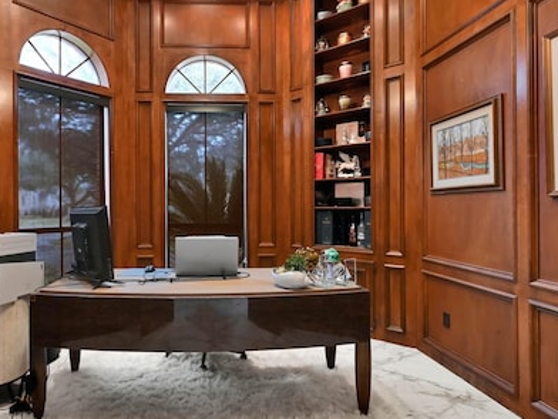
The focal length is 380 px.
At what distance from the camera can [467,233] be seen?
119 inches

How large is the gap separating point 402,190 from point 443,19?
140cm

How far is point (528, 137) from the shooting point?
2.46m

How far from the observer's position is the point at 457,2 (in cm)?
313

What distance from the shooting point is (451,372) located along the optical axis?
123 inches

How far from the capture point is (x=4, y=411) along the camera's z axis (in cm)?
205

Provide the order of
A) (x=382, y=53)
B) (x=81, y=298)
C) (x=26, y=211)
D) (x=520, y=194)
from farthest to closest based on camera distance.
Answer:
(x=382, y=53) → (x=26, y=211) → (x=520, y=194) → (x=81, y=298)

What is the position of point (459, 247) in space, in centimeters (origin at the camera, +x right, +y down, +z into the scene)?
(129, 28, 312)

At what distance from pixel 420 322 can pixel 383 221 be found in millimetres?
921

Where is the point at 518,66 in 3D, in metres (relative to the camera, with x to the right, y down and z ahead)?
(1.37, -0.84, 2.54)

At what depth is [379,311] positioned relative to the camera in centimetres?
381

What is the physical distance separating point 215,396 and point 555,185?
7.48 ft

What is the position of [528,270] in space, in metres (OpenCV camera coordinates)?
(1.39, 0.35, 2.48)

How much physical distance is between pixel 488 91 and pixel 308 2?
2.20 metres

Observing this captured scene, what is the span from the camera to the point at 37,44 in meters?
3.20

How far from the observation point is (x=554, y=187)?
2.34 m

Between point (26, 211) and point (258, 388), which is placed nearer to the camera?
point (258, 388)

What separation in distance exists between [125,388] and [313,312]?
140 cm

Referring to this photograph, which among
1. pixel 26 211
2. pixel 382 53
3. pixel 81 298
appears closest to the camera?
pixel 81 298

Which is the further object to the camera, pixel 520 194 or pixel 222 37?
pixel 222 37

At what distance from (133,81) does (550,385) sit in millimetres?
4118

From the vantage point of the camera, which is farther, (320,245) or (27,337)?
(320,245)

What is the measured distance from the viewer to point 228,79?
4277 mm
